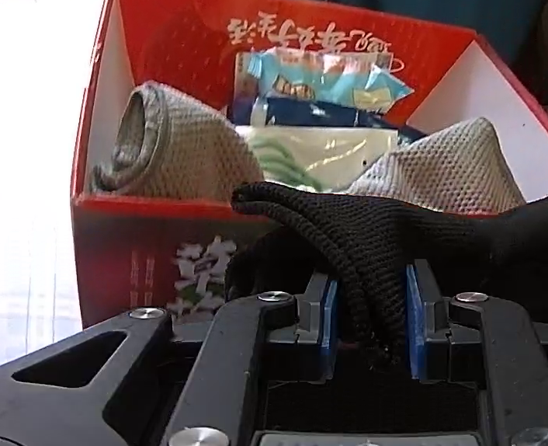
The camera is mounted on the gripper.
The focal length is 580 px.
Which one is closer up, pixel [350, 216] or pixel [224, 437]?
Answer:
pixel [224, 437]
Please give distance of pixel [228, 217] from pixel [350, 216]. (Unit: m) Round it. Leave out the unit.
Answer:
0.12
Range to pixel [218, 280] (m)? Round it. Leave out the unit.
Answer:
0.28
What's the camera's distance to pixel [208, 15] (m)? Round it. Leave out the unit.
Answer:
0.41
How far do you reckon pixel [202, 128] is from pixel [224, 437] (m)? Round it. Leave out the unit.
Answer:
0.21
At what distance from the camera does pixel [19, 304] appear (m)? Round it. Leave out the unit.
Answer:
0.34
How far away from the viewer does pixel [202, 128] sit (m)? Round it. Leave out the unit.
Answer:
0.27
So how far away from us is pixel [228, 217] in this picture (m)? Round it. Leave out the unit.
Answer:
0.25
